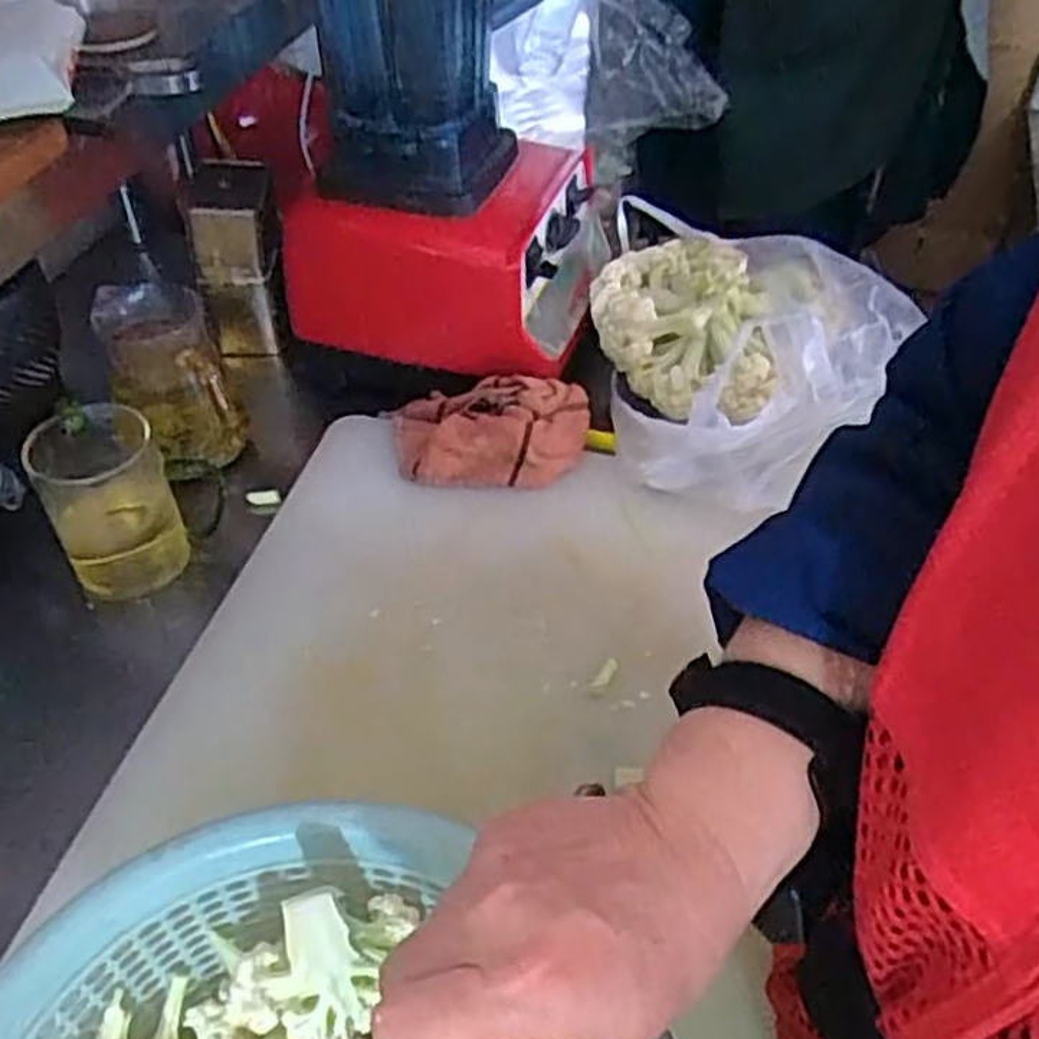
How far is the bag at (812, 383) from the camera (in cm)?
74.1
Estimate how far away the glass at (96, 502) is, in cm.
66.9
